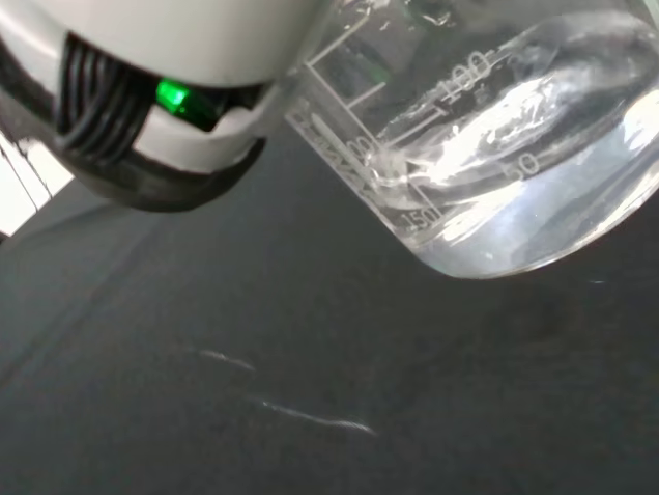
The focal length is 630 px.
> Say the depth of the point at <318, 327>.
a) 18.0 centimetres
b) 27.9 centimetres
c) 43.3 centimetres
b
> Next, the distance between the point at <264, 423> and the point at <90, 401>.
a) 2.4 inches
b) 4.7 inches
b
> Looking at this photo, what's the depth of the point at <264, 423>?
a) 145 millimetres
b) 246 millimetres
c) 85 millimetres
b
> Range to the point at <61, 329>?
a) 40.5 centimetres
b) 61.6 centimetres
a
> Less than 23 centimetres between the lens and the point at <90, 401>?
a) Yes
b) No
b
